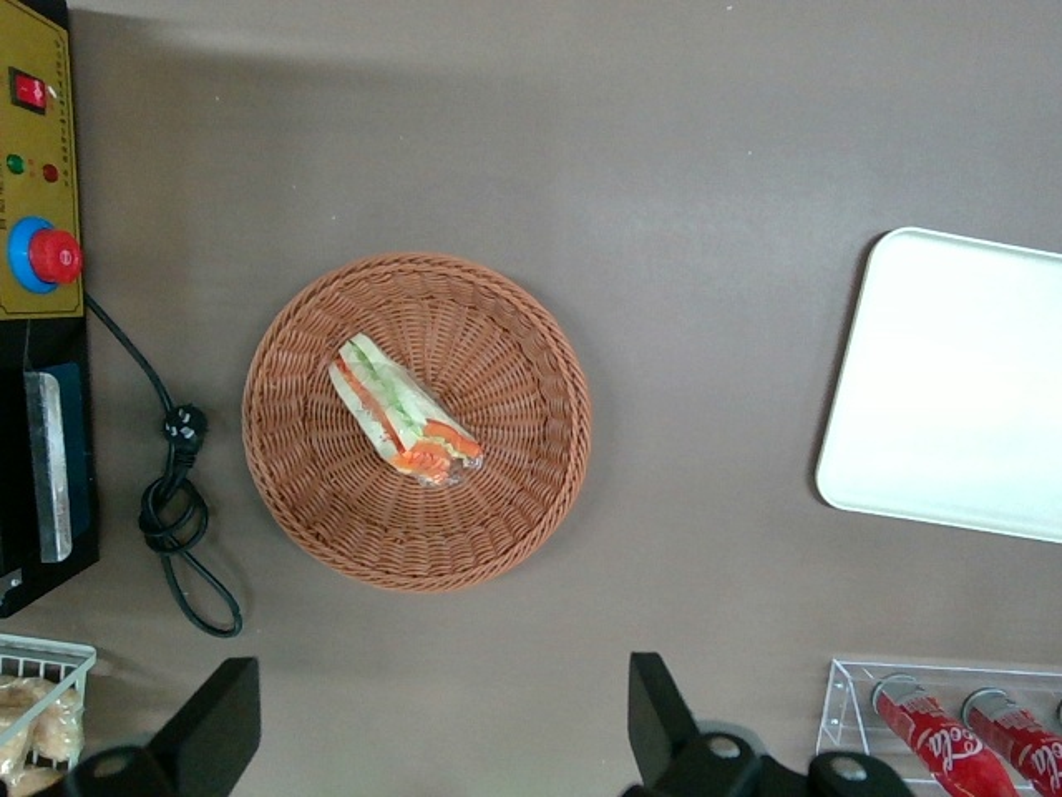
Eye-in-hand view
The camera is 595 mm above the work surface.
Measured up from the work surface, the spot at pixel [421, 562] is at 47 mm.
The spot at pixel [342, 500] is 27 mm above the work surface.
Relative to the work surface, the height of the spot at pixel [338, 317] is 31 mm.
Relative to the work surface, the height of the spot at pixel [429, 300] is 25 mm.
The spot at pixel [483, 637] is 0 mm above the work surface.
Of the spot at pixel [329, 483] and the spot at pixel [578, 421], the spot at pixel [329, 483] is lower.
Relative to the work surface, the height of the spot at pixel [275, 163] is 0 mm.
